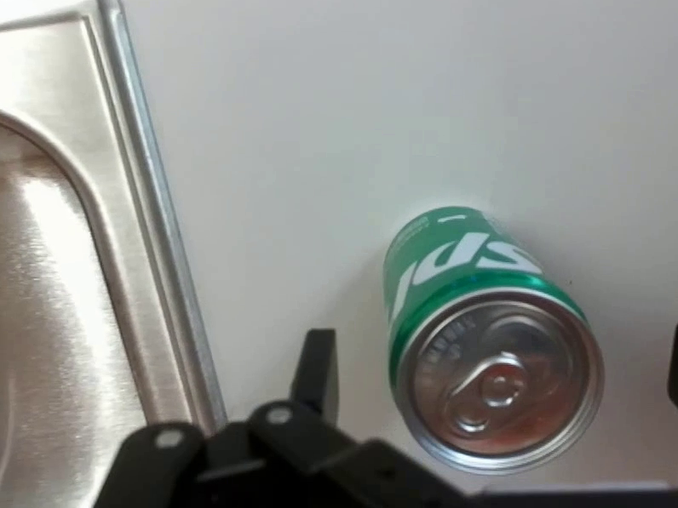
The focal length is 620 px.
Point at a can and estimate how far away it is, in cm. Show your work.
Position in the image: (497, 368)
Endpoints: (389, 378), (571, 299)
Span in pixels = √((571 − 389)² + (378 − 299)²) = 198 px
Physical span ≈ 5.5 cm
Distance from the camera = focal length × physical span ÷ span in pixels = 620 × 5.5 ÷ 198 = 17.2 cm
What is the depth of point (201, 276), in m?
0.264
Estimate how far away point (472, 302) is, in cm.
16.7
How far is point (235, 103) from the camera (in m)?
0.243
